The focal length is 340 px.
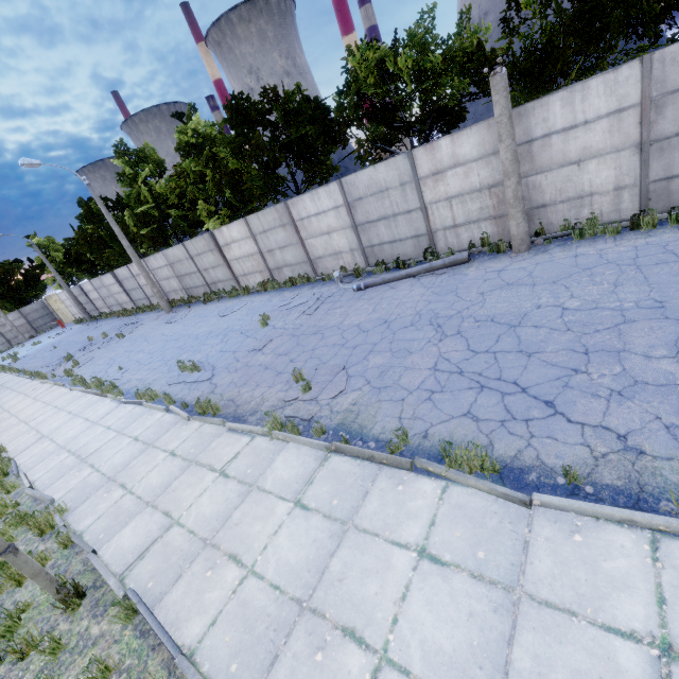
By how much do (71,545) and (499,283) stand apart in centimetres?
1078

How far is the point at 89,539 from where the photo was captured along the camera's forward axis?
606 centimetres

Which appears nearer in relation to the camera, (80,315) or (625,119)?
(625,119)

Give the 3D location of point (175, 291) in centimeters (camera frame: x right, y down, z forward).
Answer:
(-1193, -351, 2470)

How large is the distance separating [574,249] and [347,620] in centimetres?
988

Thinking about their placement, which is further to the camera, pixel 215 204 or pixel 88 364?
pixel 215 204

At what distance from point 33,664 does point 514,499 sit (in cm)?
639

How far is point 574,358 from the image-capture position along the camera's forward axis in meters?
5.61

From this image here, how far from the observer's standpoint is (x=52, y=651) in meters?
4.30

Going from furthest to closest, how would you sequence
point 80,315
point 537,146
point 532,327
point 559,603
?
point 80,315, point 537,146, point 532,327, point 559,603

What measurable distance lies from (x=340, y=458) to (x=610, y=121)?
1049 cm

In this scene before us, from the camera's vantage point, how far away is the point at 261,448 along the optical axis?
258 inches

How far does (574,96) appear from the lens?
8.60 m

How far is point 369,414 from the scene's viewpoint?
20.5 feet

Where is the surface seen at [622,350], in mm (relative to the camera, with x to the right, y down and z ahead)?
(4470, 176, 5367)

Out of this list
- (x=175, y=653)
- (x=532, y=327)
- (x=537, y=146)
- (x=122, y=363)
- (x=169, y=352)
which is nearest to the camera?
(x=175, y=653)

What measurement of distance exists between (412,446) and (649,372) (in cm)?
351

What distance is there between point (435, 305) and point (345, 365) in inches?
123

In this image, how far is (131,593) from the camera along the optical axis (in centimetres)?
457

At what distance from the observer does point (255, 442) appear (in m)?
6.77

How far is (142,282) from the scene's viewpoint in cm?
2669

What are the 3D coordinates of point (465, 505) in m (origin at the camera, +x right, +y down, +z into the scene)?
(1.53, 2.02, 4.12)

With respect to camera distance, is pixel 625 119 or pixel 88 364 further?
pixel 88 364
